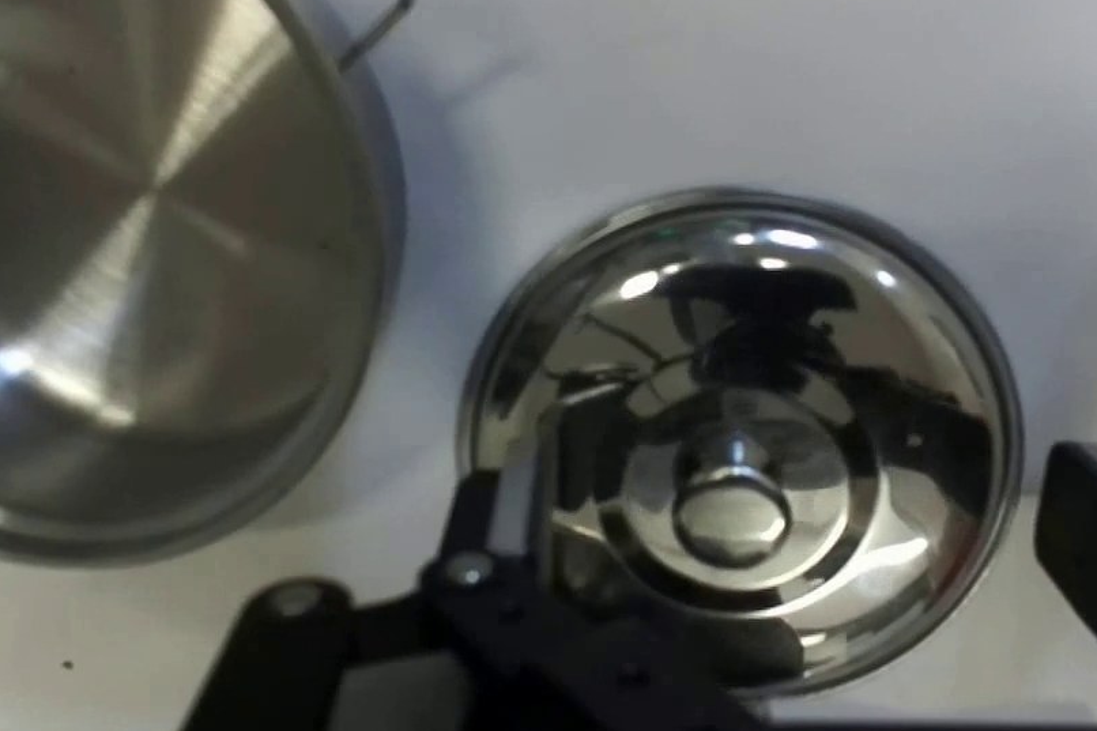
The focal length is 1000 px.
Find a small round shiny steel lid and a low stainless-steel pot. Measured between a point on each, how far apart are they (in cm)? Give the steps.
Small round shiny steel lid: at (743, 364), depth ≈ 16.3 cm
Low stainless-steel pot: at (71, 162), depth ≈ 16.6 cm
Offset in the image plane ≈ 11.6 cm
Depth offset = 16.6 - 16.3 = 0.3 cm
Distance = √(offset in the image plane² + depth offset²) = √(11.6² + 0.3²) = 11.6 cm
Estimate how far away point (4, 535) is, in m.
0.154
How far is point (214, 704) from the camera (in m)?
0.094
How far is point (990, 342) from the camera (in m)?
0.160
